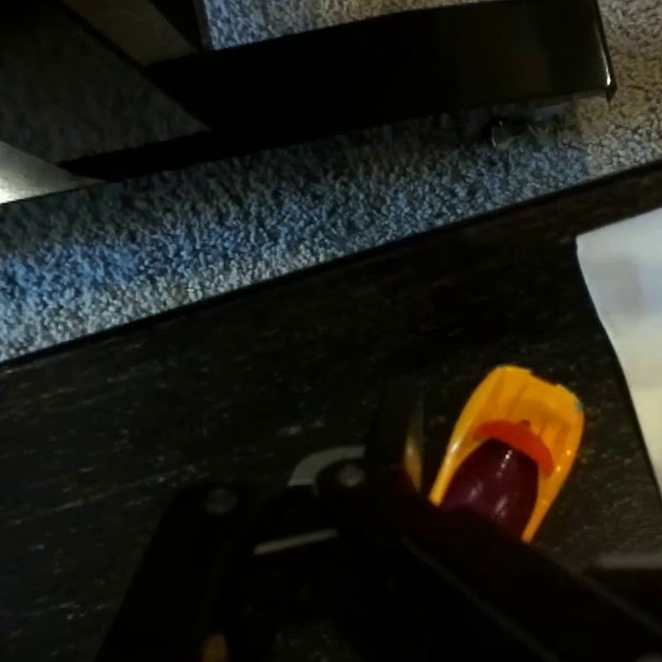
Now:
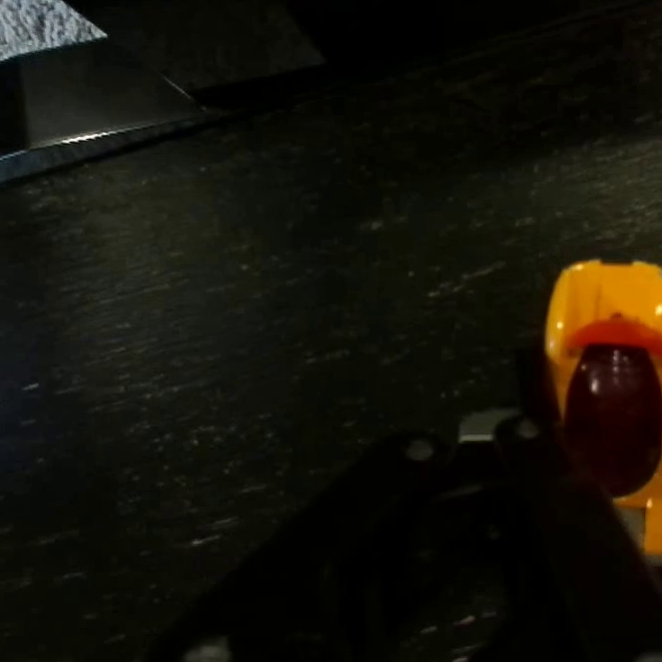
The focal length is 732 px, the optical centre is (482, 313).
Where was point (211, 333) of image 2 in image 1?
[130, 549]
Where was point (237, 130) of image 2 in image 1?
[141, 338]
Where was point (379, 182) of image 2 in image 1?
[293, 388]
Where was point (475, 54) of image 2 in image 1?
[380, 257]
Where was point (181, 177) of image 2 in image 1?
[85, 389]
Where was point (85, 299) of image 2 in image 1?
out of view
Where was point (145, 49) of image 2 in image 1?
[16, 135]
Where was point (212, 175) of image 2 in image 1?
[118, 386]
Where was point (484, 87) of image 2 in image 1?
[391, 290]
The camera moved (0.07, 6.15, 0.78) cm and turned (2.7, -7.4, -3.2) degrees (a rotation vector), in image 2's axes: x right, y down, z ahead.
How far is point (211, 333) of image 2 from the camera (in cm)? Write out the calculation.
Same point in image 1: (130, 549)
Lens distortion: small
Corrected for the turn = (130, 549) rotated by (-2.7, 7.4, 3.2) degrees = (223, 557)
Parallax in y = 557 - 333 = 224 px
Pixels from centre = 557 - 313 = 244 px
Depth = (focal length × move down - pixels from centre × move ahead) / parallax = (732 × 6.15 - 244 × 0.78) / 224 = (4501.8 - 190.32) / 224 = 4311.48 / 224 = 19.2 cm
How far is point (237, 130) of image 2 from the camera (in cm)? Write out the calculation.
Same point in image 1: (141, 338)
Lens distortion: small
Corrected for the turn = (141, 338) rotated by (-2.7, 7.4, 3.2) degrees = (248, 355)
Parallax in y = 355 - 130 = 225 px
Pixels from centre = 355 - 313 = 42 px
Depth = (focal length × move down - pixels from centre × move ahead) / parallax = (732 × 6.15 - 42 × 0.78) / 225 = (4501.8 - 32.76) / 225 = 4469.04 / 225 = 19.9 cm
